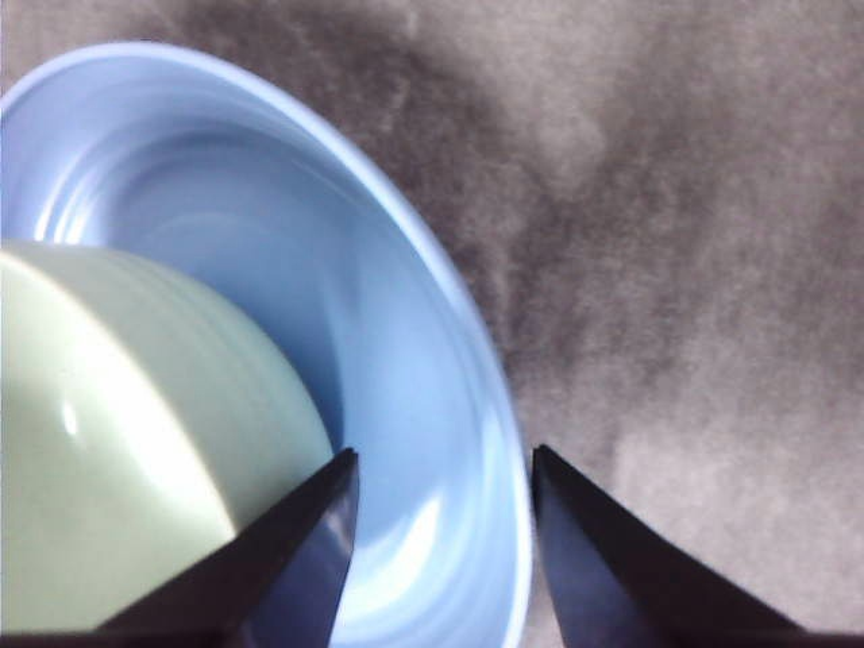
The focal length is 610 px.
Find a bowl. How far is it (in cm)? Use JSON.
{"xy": [154, 151], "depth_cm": 15.5}
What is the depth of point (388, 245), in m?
0.135
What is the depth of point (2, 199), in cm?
16.8
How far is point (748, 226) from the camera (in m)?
0.114
